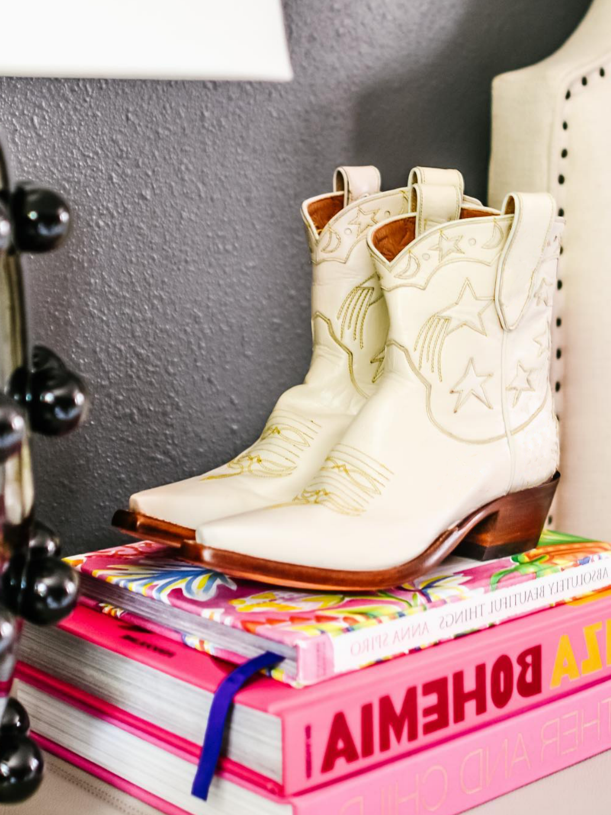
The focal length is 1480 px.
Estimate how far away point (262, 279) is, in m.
1.210
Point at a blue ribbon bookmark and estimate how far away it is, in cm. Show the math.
Pixel: (222, 720)
Edges: (191, 793), (266, 651)
Size in the image = √((266 - 191)² + (793 - 651)²) = 161 px
Physical size ≈ 9.3 cm
Depth = focal length · physical size / size in the image = 1480 · 9.3 / 161 = 85.5 cm
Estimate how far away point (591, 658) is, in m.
0.988
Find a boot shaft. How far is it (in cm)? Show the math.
Pixel: (474, 315)
Edges: (450, 195), (513, 481)
Size in the image = √((513 - 450)² + (481 - 195)²) = 293 px
Physical size ≈ 19.6 cm
Depth = focal length · physical size / size in the image = 1480 · 19.6 / 293 = 99.0 cm
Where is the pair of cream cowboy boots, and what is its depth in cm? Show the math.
Pixel: (394, 399)
Edges: (277, 581), (528, 193)
Size in the image = √((528 - 277)² + (581 - 193)²) = 462 px
Physical size ≈ 30.9 cm
Depth = focal length · physical size / size in the image = 1480 · 30.9 / 462 = 99.0 cm
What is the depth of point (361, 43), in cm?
123.2
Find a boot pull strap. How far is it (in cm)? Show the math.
Pixel: (522, 252)
Edges: (506, 329), (535, 192)
Size in the image = √((535 - 506)² + (329 - 192)²) = 140 px
Physical size ≈ 9.4 cm
Depth = focal length · physical size / size in the image = 1480 · 9.4 / 140 = 99.4 cm
